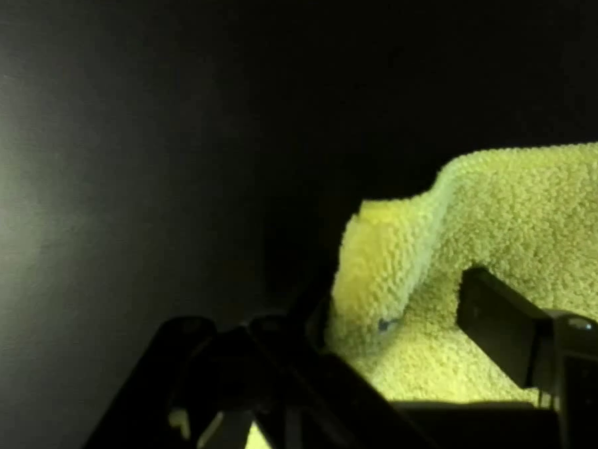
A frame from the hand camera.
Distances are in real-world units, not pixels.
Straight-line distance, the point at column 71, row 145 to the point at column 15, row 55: 27 mm.
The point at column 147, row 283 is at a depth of 160 mm.
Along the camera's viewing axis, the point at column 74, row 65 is 137 mm out.
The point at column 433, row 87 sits 144 mm from the camera.
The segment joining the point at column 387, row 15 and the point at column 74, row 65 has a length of 88 mm.
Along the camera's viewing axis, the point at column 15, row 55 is 135 mm out.
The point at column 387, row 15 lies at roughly 137 mm from the camera.
